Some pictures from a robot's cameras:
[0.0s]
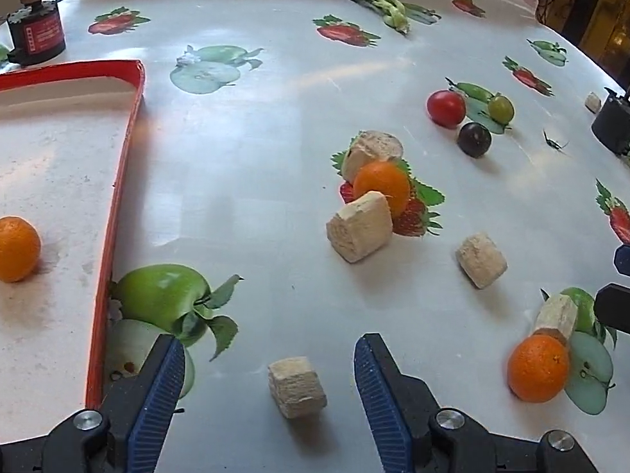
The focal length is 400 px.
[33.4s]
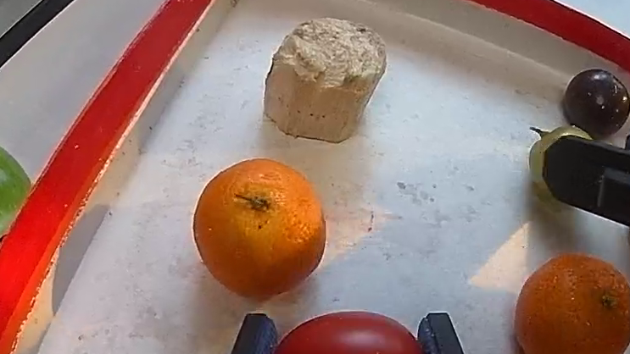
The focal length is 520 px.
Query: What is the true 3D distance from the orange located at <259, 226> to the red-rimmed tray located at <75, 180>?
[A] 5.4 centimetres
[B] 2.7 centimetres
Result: A
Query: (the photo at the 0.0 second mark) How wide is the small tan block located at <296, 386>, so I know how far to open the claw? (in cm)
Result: 2.0 centimetres.
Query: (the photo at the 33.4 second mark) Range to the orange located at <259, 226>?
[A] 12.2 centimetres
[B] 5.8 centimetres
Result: A
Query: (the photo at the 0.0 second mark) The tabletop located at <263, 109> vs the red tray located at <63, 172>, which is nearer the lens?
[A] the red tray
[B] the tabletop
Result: A
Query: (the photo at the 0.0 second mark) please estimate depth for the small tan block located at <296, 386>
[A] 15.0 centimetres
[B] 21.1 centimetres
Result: A
